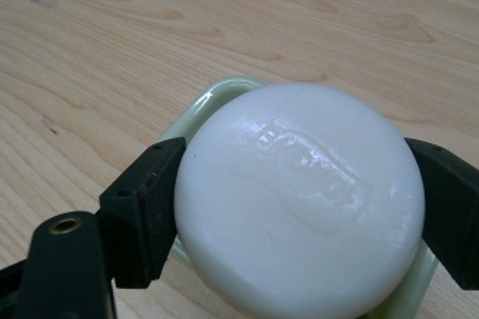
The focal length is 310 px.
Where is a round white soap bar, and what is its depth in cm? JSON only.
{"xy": [299, 186], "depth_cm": 7.5}
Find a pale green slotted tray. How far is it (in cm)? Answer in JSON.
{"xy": [426, 262], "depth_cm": 10.9}
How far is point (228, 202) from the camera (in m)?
0.076
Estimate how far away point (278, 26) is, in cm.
21.7
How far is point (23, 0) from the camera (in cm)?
24.9
